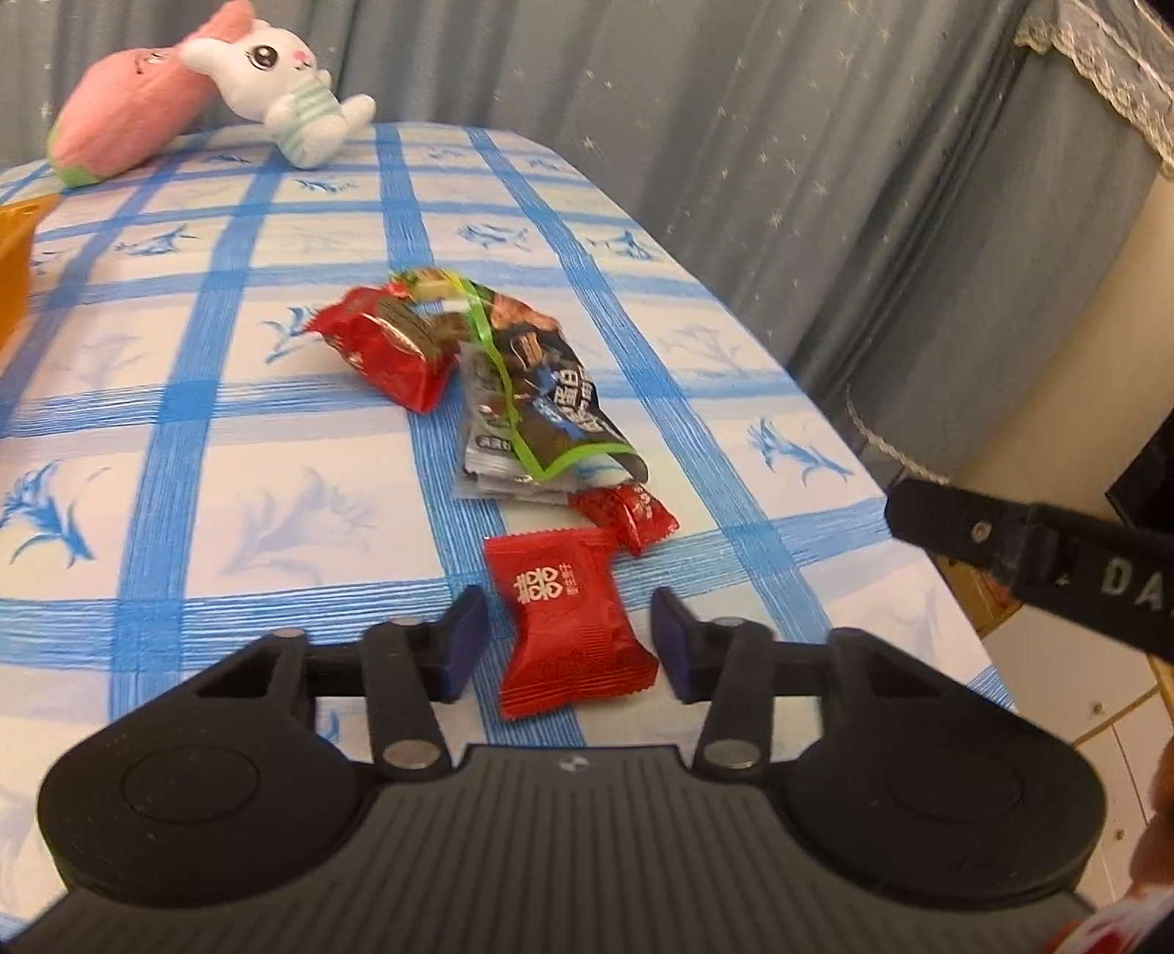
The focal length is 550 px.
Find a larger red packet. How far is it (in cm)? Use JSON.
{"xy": [577, 647], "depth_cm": 14.1}
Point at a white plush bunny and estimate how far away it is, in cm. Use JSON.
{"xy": [271, 81], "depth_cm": 32.5}
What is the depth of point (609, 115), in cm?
71.7
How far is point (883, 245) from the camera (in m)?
1.033
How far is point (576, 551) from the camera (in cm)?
15.7
